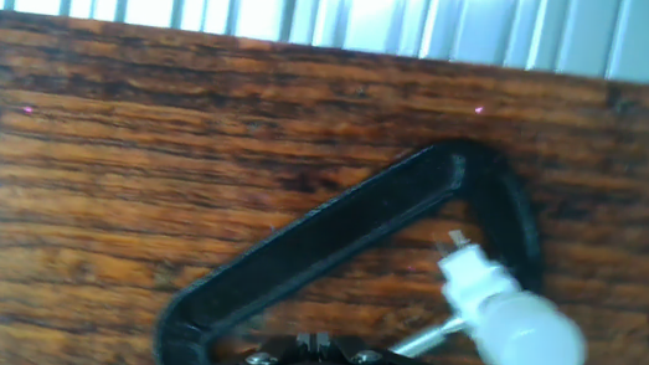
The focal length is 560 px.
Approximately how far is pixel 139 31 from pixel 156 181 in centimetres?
11.0

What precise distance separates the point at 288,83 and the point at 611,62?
24.0cm

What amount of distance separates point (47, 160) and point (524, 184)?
355mm

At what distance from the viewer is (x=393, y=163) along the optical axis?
16.16 inches

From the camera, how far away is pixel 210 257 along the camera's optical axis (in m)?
0.424

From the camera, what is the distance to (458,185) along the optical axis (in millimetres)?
410

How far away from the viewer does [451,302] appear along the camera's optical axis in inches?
16.78

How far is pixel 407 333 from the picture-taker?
433 millimetres

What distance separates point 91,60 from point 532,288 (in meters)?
0.361

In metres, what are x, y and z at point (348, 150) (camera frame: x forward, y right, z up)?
(0.419, 0.018, 0.024)

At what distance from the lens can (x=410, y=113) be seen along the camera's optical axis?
0.417 metres

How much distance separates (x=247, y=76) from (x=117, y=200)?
0.134 meters

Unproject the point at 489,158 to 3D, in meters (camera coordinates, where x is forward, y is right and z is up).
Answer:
(0.407, 0.120, 0.018)

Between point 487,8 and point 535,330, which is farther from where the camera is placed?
point 487,8

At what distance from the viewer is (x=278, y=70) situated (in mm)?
413

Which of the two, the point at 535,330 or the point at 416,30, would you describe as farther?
the point at 416,30

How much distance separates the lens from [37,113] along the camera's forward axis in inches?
16.23

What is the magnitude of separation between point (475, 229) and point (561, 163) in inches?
3.17

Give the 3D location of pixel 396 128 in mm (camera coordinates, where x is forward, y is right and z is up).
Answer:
(418, 54, 40)

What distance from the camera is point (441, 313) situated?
0.432 meters

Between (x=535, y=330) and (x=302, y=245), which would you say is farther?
(x=302, y=245)
